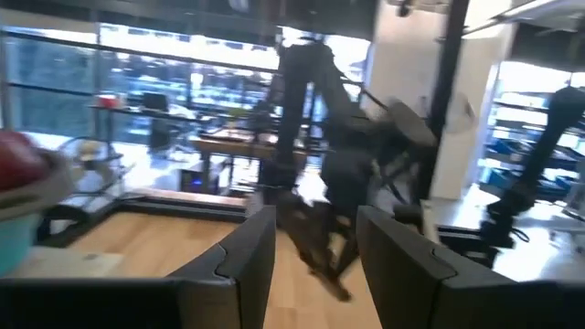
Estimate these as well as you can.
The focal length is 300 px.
**Question:** Tell me the distance from the viewpoint to pixel (x=282, y=295). A rough figure will do.
**Answer:** Around 464mm.

**Question:** Give me the range from the camera to pixel (x=66, y=77). A rough figure will do.
**Answer:** Around 3949mm.

**Question:** Pixel (x=435, y=166): less than 380mm from camera? Yes or no?
**Answer:** No.

**Question:** I want to know how far pixel (x=84, y=61) is from the camera. A rough figure will do.
**Answer:** Around 3928mm.

**Question:** What's the depth to pixel (x=438, y=126)? A rough figure will do.
**Answer:** Around 691mm.

**Question:** I'd like the distance from the camera to pixel (x=159, y=207). A rough figure will do.
**Answer:** Around 706mm.

